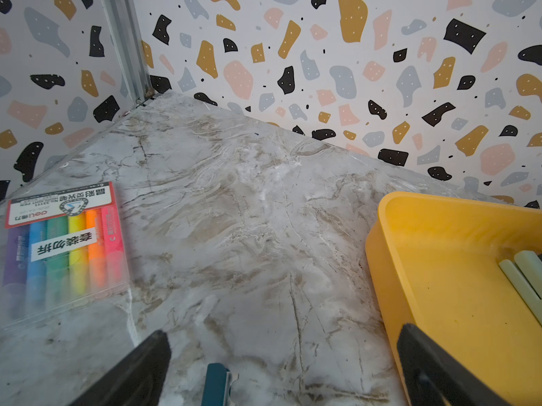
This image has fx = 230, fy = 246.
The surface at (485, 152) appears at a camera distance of 39.4 cm.
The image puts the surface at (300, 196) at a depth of 33.7 cm.
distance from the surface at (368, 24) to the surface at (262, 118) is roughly 22.0 cm
